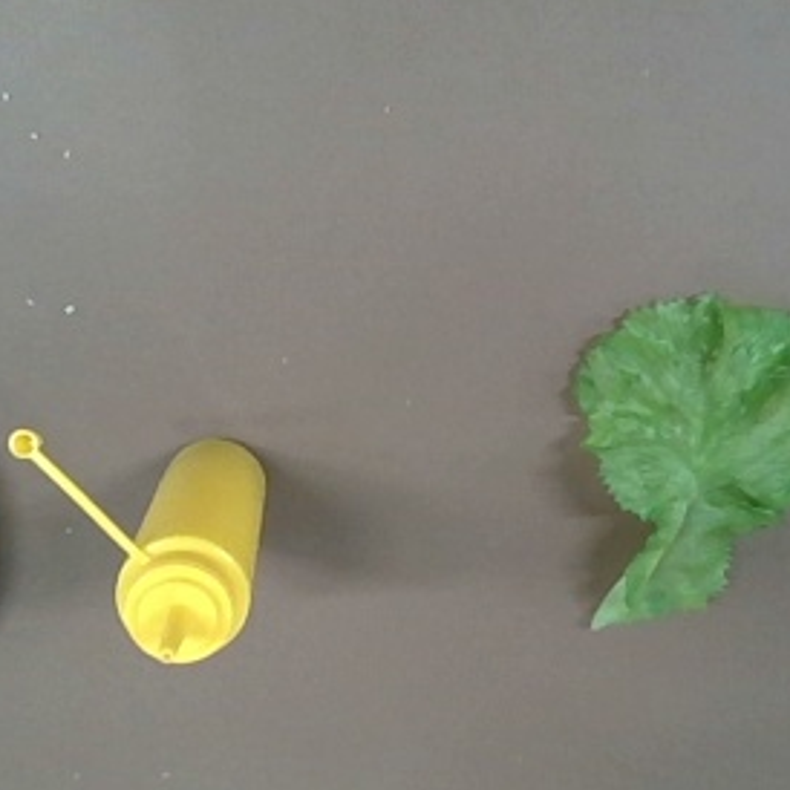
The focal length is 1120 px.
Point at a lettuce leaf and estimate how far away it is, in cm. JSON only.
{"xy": [702, 402], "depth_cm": 51.1}
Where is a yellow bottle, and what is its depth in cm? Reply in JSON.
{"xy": [188, 575], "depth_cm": 38.6}
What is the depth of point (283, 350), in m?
0.515
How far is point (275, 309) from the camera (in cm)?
51.0
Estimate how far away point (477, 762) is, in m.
0.573
